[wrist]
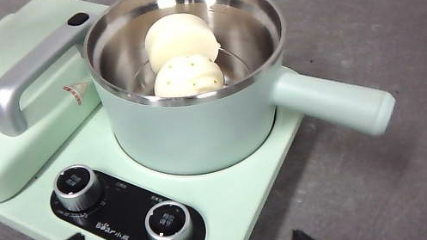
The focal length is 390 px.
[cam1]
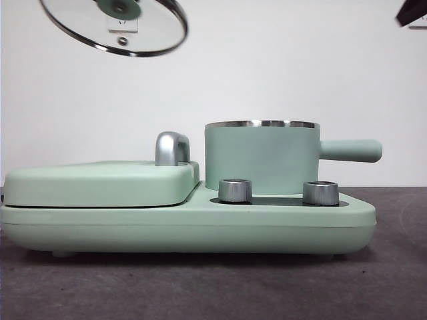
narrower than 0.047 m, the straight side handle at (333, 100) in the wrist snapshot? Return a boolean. True
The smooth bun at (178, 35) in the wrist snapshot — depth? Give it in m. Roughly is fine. 0.33 m
